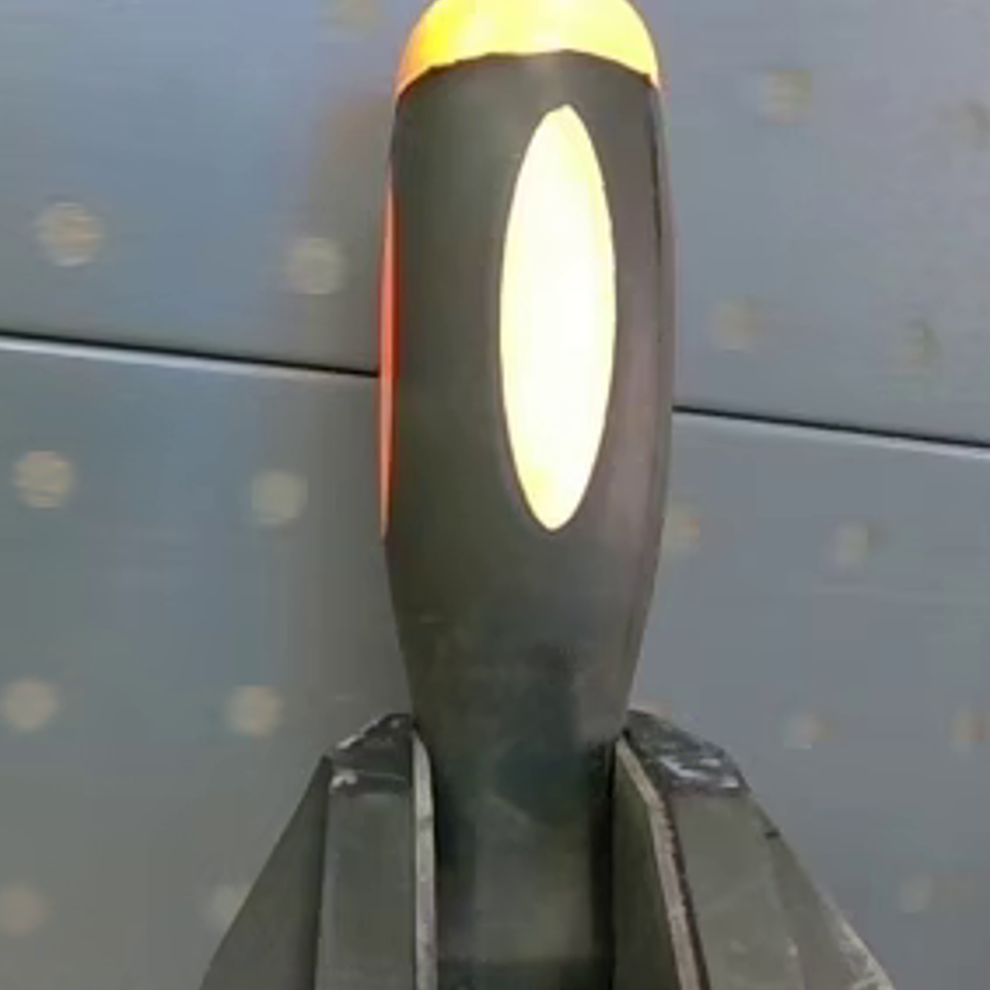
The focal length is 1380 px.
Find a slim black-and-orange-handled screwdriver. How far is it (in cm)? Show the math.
Pixel: (526, 257)
Edge pixels: (383, 496), (662, 496)
Size in the image = 662 − 383 = 279 px
True size ≈ 2.3 cm
Depth = focal length × true size / size in the image = 1380 × 2.3 / 279 = 11.4 cm
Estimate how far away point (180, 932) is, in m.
0.161
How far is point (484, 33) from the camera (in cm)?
10.8
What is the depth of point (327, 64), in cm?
13.2
